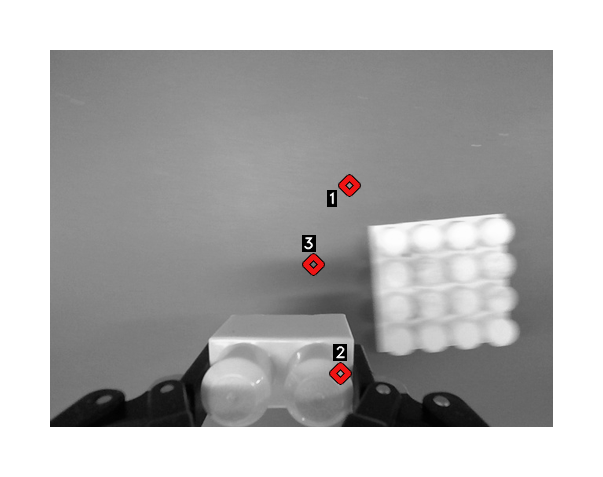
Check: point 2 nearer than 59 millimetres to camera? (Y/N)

N

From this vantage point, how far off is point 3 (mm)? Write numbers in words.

Three hundred three millimetres

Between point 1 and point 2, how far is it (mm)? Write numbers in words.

Two hundred nine millimetres

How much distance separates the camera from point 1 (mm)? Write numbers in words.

Two hundred ninety-six millimetres

